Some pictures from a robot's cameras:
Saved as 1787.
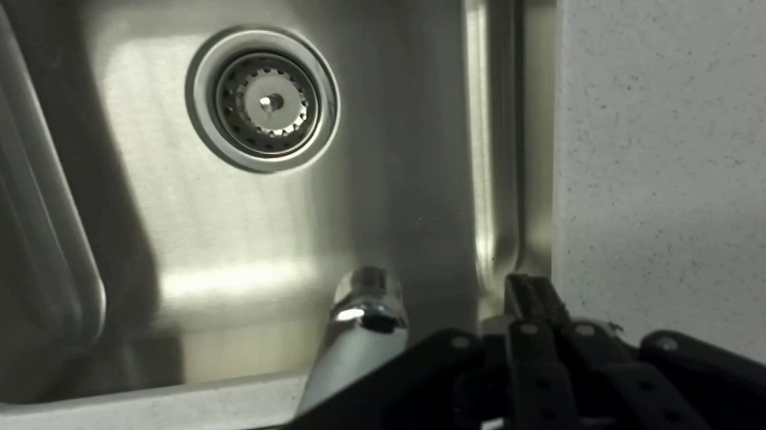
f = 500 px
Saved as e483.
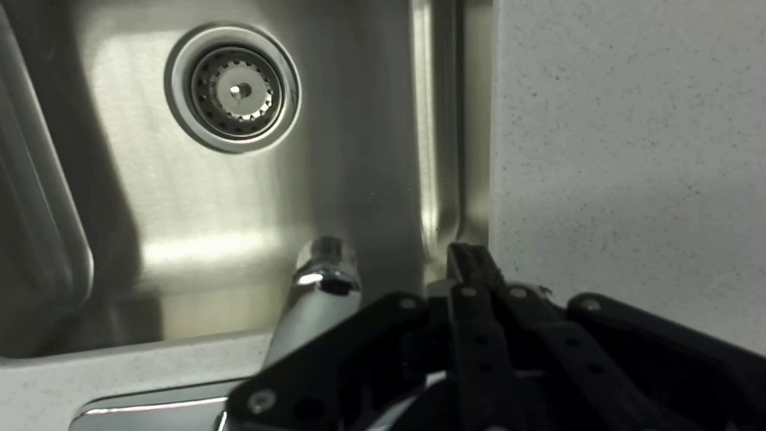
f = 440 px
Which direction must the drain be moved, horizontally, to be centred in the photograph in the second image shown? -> right
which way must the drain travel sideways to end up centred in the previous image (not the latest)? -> right
